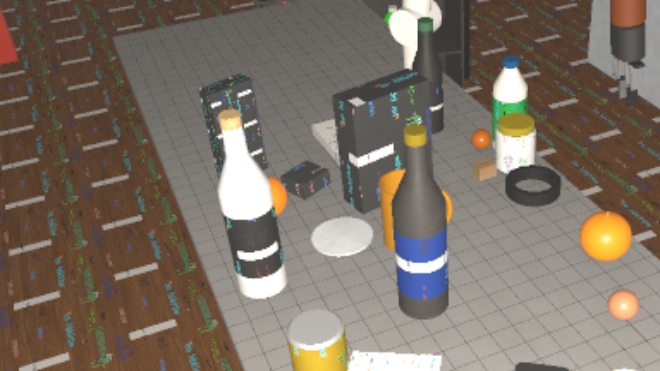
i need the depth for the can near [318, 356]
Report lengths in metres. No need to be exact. 1.0 m
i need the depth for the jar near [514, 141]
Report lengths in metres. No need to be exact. 1.4 m
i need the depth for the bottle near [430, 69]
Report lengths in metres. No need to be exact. 1.6 m
